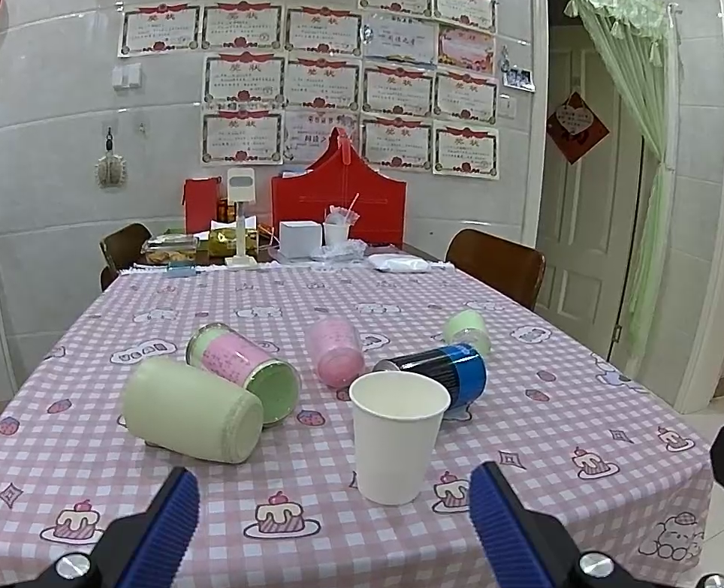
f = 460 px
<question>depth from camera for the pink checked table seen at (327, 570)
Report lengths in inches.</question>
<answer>Roughly 10 inches.</answer>
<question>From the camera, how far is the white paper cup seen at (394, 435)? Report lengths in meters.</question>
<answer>Roughly 0.30 meters.</answer>
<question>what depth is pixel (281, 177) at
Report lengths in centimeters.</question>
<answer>Roughly 140 centimeters.</answer>
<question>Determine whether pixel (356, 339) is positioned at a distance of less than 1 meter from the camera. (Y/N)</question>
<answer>Y.</answer>
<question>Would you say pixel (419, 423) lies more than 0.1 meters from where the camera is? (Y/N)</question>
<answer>Y.</answer>
